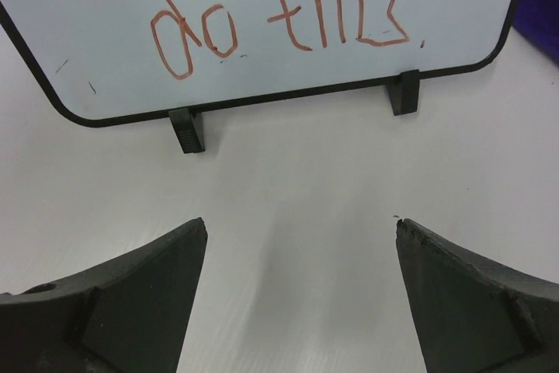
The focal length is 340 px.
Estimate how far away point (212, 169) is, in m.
0.236
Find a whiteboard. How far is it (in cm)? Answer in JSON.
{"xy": [127, 57], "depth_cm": 19.4}
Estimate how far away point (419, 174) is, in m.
0.248
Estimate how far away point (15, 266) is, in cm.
20.9
